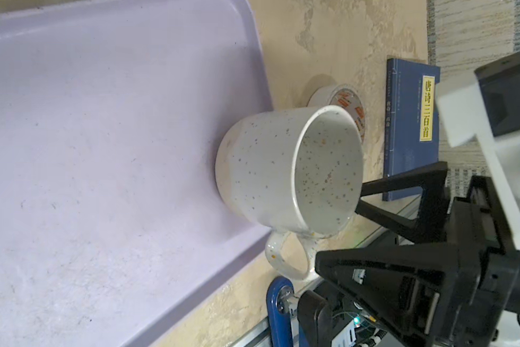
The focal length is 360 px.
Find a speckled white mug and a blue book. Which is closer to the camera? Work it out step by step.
Speckled white mug: pixel (289, 155), depth: about 23.2 cm
Blue book: pixel (413, 120), depth: about 52.9 cm
Compare the depths: 23.2 < 52.9
Closer: speckled white mug
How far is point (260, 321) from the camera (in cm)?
36.8
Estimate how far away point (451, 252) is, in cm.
18.9
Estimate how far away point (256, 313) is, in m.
0.362
